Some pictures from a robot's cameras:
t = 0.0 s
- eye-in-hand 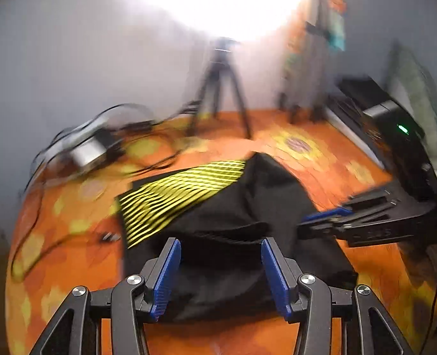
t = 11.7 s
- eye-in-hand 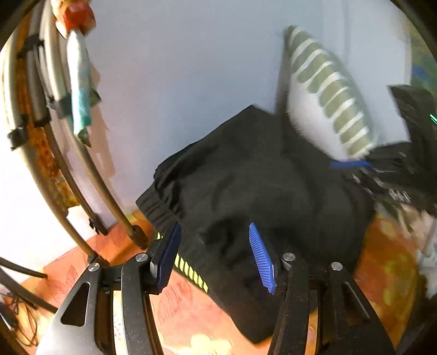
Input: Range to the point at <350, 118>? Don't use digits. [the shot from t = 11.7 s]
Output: twenty-nine centimetres
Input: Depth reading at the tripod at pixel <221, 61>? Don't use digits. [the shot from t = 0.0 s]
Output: twenty-nine centimetres
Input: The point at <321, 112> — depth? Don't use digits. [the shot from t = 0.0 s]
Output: forty-nine centimetres
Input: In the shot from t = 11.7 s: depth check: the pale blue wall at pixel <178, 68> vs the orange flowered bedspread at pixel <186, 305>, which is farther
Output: the pale blue wall
